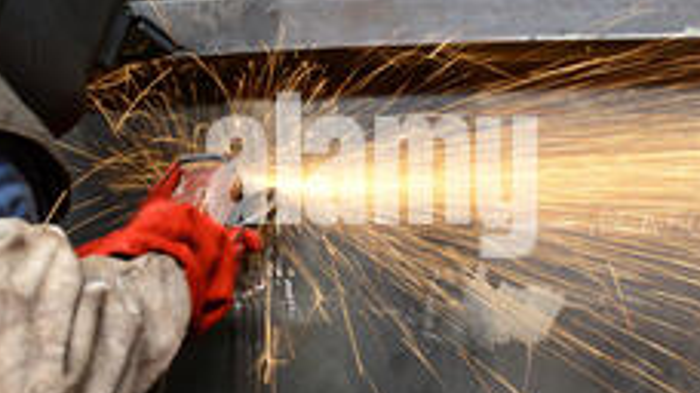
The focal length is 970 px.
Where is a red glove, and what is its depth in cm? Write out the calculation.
Location: (185, 247)
Edge pixels: (133, 216), (234, 284)
Size in pixels = √((234 − 133)² + (284 − 216)²) = 122 px
Physical size ≈ 13.7 cm
Depth = focal length × physical size / size in pixels = 970 × 13.7 / 122 = 108.9 cm
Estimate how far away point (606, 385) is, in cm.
131.4
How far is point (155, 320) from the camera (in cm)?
97.5
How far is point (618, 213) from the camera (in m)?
1.371
